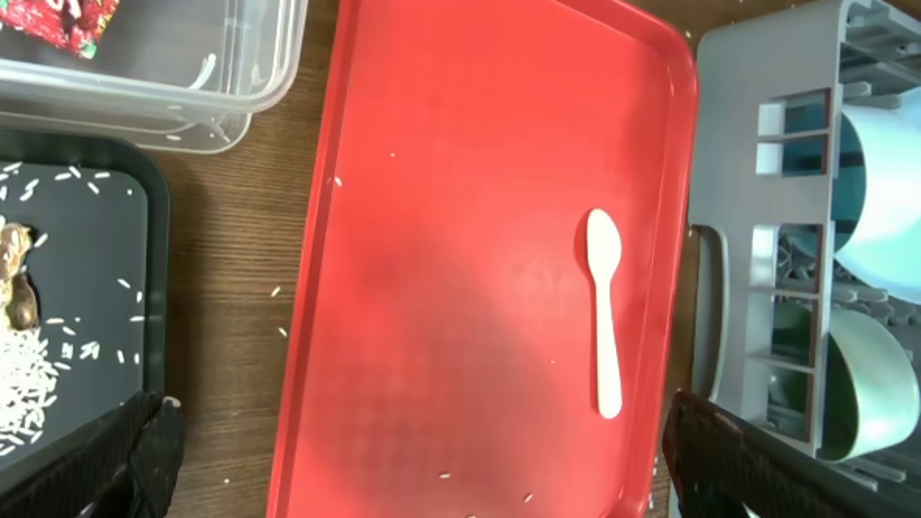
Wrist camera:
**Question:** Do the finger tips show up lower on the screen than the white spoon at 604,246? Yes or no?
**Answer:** Yes

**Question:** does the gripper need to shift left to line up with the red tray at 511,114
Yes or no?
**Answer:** No

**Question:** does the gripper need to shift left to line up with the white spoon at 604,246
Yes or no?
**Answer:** No

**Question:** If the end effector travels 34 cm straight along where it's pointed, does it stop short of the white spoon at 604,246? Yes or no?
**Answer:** No

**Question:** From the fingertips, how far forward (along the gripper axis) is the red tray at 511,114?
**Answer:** 27.0 cm

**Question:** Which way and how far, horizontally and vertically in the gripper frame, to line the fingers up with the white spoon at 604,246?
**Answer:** 13.3 cm to the right / 9.6 cm down

